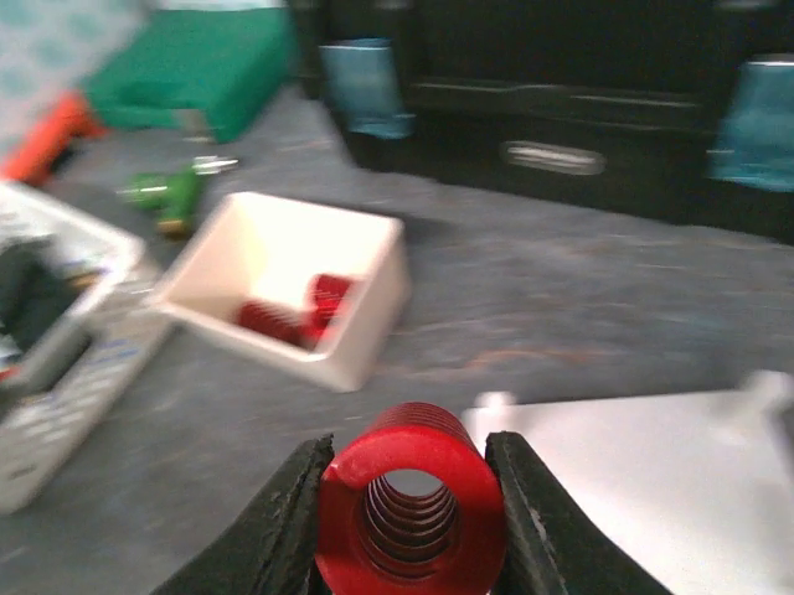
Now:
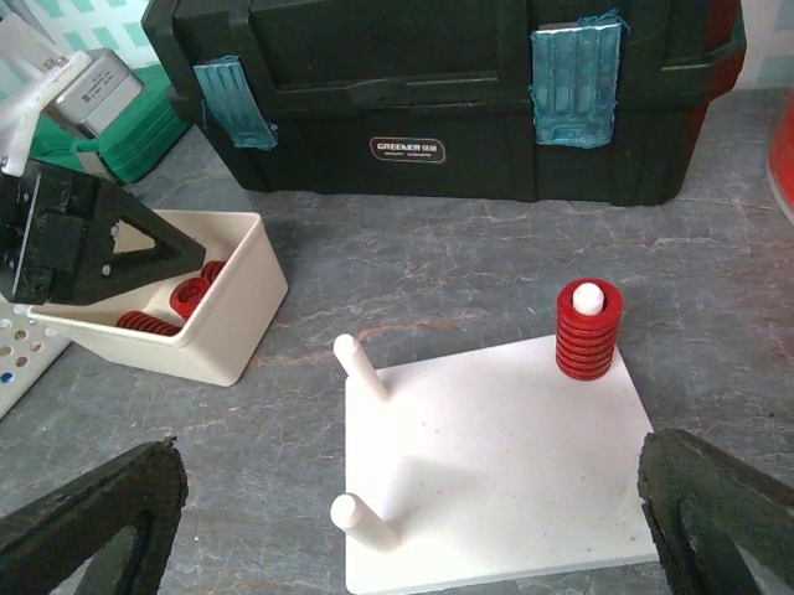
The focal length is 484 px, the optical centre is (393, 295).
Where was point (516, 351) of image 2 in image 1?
[664, 407]
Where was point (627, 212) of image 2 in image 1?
[791, 254]
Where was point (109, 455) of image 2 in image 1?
[230, 446]
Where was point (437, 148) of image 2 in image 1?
[585, 160]
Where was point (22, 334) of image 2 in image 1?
[143, 312]
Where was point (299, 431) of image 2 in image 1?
hidden
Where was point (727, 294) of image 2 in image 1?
out of view
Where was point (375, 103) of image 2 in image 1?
[533, 113]
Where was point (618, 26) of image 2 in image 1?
out of view
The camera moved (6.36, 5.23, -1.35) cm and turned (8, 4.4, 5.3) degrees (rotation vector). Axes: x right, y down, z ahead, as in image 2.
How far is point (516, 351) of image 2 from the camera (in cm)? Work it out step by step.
Match in image 1: (664, 407)
Lens distortion: small
Corrected for the turn = (664, 407) rotated by (-8, -4.4, -5.3) degrees = (639, 450)
Shift in x = 639 − 516 = 123 px
Pixels from centre = 639 − 393 = 246 px
Depth = (focal length × move right − pixels from centre × move ahead) / shift = (484 × 6.36 − 246 × (-1.35)) / 123 = (3078.24 − (-332.1)) / 123 = 3410.34 / 123 = 27.7 cm
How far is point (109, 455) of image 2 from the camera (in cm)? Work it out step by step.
Match in image 1: (230, 446)
Lens distortion: small
Corrected for the turn = (230, 446) rotated by (-8, -4.4, -5.3) degrees = (196, 548)
Shift in y = 548 − 455 = 93 px
Pixels from centre = 548 − 295 = 253 px
Depth = (focal length × move down − pixels from centre × move ahead) / shift = (484 × 5.23 − 253 × (-1.35)) / 93 = (2531.32 − (-341.55)) / 93 = 2872.87 / 93 = 30.9 cm
